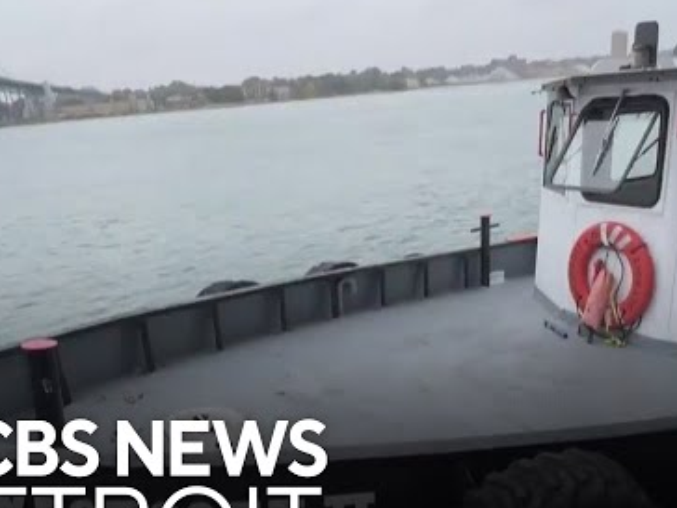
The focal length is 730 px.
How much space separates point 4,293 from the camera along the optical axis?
22.0m

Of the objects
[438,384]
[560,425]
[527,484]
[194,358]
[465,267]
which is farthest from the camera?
[465,267]

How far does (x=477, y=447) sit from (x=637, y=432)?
0.77 meters

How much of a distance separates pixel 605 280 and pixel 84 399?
11.9ft

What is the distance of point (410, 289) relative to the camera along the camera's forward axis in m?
6.89

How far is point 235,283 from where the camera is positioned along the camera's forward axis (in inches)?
271

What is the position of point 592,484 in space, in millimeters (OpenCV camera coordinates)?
(1064, 971, 2930)

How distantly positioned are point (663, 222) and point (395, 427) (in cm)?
216

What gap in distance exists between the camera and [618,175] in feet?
15.5

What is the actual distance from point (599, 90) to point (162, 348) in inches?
143

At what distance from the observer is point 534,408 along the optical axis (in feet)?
13.7

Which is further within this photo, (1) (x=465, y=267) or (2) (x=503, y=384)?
(1) (x=465, y=267)

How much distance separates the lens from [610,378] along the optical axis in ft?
14.6

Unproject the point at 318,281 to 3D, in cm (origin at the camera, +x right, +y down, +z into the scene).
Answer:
(-16, 24, 637)

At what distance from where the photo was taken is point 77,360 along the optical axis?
526cm

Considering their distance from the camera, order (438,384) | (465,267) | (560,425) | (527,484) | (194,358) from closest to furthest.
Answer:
(527,484), (560,425), (438,384), (194,358), (465,267)

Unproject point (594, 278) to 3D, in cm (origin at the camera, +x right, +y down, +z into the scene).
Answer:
(180, 17, 499)

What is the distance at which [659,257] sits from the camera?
457cm

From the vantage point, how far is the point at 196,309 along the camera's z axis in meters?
5.74

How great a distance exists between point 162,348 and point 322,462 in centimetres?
290

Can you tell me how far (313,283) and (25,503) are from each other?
3.47 metres

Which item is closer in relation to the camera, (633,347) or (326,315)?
(633,347)
